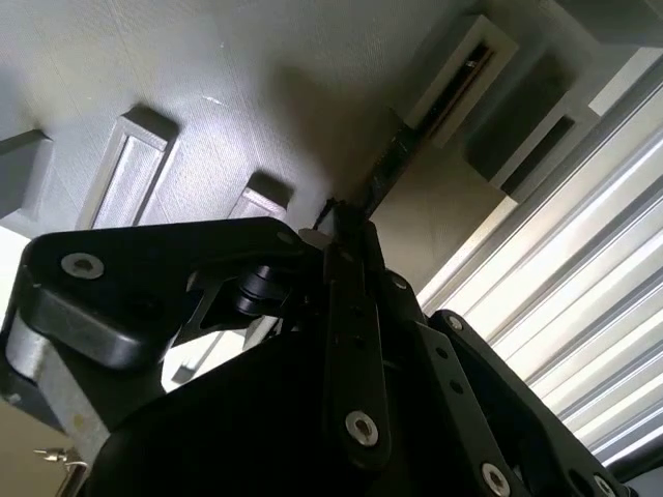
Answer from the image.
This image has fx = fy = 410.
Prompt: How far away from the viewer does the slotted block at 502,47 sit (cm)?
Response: 11.5 centimeters.

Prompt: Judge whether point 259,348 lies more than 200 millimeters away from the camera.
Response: No.

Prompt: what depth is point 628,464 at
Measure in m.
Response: 0.260 meters.

